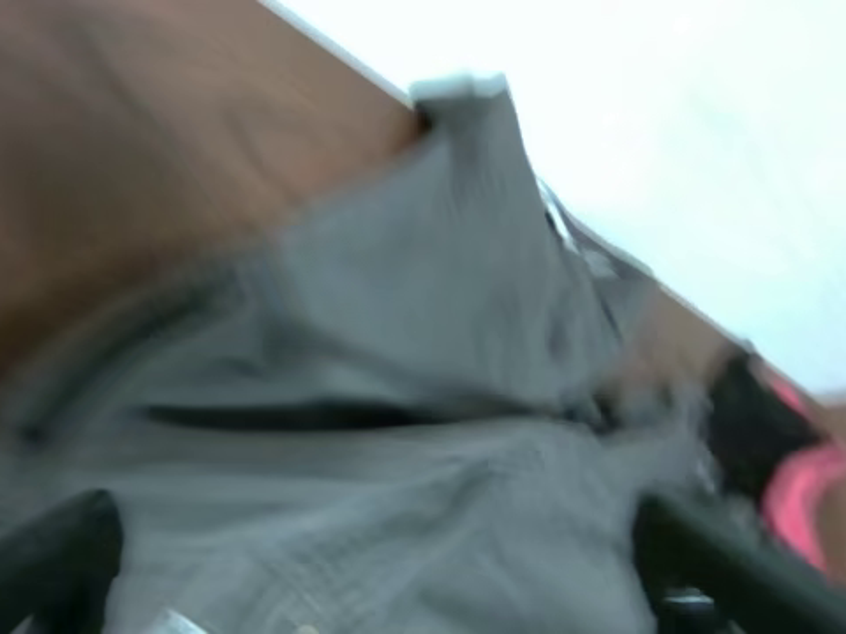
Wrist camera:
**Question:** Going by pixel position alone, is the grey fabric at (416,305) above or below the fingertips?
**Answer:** above

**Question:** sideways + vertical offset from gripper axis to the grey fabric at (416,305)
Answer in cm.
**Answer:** right 2.4 cm, down 8.3 cm

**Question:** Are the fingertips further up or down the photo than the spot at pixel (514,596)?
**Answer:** up

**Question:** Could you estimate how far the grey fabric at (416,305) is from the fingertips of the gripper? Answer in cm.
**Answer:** 27.8 cm

